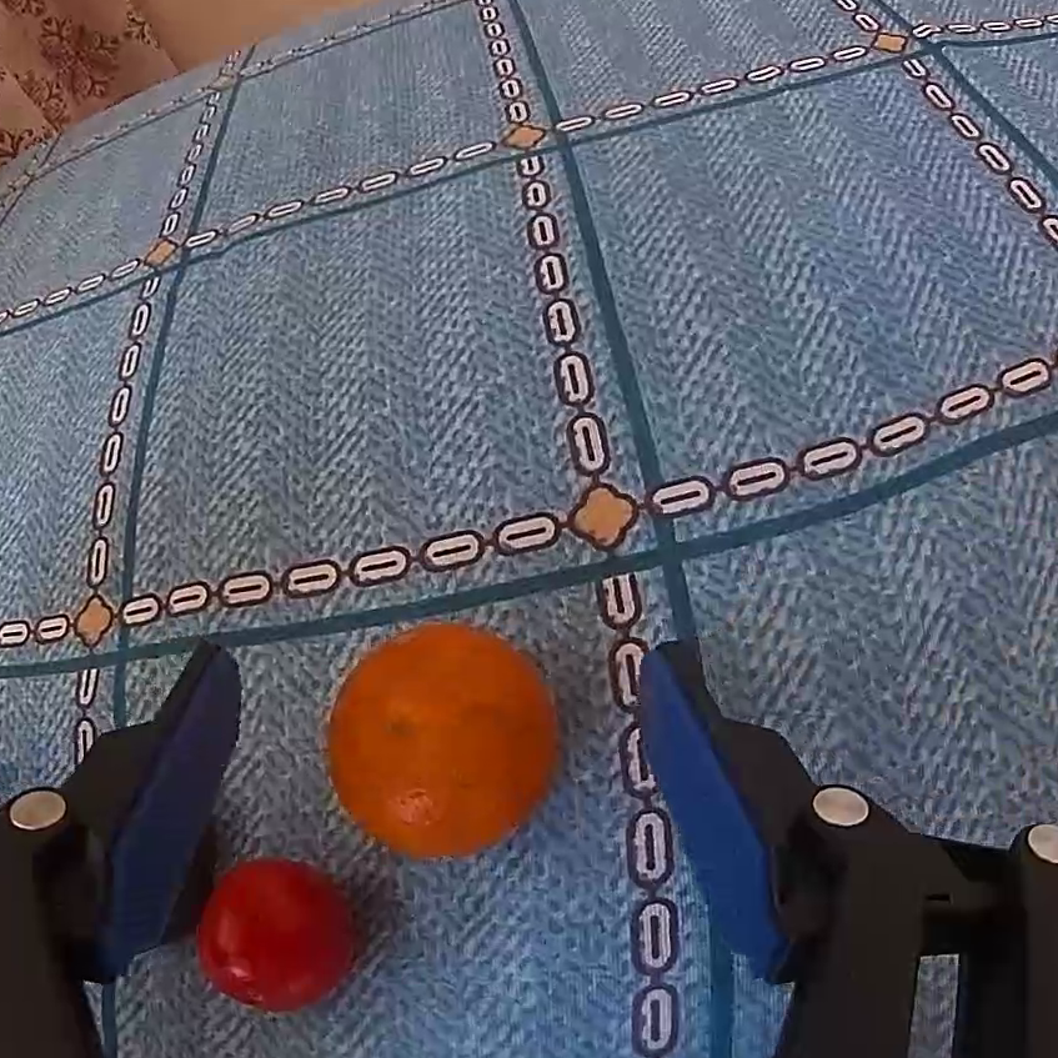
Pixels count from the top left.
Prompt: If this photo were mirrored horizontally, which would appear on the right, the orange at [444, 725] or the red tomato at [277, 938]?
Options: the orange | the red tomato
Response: the red tomato

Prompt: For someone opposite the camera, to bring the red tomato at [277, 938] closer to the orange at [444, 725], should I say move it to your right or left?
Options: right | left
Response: left

